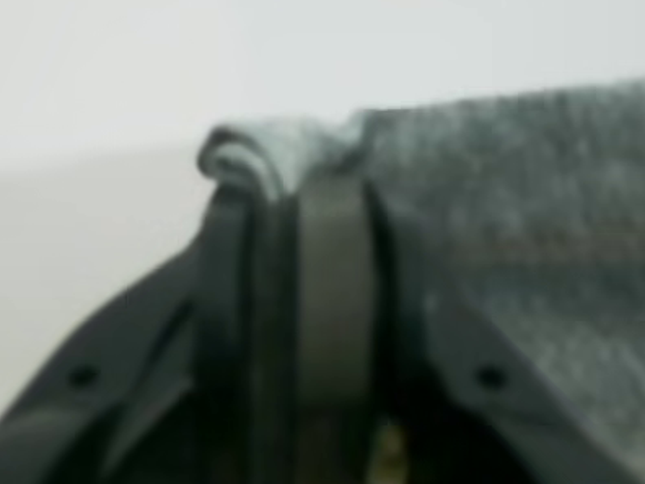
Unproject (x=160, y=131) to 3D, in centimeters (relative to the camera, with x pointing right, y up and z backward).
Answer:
(-3.3, 2.2, -18.3)

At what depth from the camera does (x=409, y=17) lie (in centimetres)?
16.6

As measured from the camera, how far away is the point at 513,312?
14.6 cm

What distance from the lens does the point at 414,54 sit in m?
0.167

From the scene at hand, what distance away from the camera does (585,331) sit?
0.485ft

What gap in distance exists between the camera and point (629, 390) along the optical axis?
0.148 metres

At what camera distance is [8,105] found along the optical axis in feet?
0.624

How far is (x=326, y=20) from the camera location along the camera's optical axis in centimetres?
17.0

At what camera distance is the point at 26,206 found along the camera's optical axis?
0.639ft

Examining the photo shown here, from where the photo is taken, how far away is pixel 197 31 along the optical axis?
17.6 cm
